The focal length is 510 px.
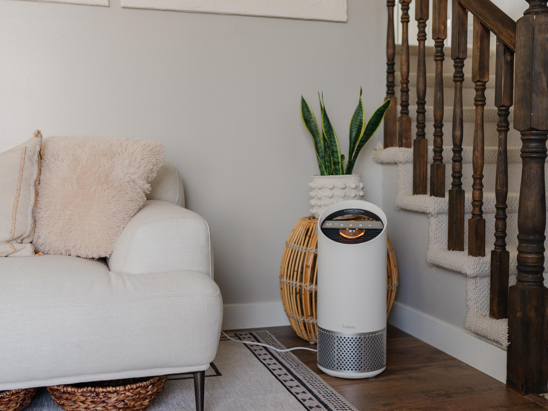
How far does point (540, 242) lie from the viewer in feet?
5.02

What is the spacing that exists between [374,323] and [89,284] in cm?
94

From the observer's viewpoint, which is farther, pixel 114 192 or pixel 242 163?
pixel 242 163

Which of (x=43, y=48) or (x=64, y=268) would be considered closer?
(x=64, y=268)

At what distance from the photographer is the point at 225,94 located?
2.29 metres

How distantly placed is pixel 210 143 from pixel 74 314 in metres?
1.23

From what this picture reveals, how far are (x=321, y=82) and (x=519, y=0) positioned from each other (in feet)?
5.25

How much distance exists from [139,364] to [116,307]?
0.53 feet

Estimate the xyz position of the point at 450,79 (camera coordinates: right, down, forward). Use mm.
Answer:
(966, -688, 2757)

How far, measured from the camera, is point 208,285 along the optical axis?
4.34ft

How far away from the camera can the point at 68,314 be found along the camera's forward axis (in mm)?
1200

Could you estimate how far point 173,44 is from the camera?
222cm

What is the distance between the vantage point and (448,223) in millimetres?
1920

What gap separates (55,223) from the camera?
1.63 meters

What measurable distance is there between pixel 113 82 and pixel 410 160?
4.40 ft

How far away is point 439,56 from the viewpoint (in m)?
1.99

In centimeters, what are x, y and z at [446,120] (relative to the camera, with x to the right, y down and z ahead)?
(85, -42, 247)

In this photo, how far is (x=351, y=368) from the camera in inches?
66.8

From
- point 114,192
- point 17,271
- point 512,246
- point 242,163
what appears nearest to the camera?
point 17,271

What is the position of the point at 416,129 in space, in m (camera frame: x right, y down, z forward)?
(0.67, -0.36, 2.38)

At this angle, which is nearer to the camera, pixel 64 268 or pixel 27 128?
pixel 64 268

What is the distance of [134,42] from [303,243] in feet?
3.69

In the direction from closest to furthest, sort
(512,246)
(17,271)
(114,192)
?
1. (17,271)
2. (114,192)
3. (512,246)
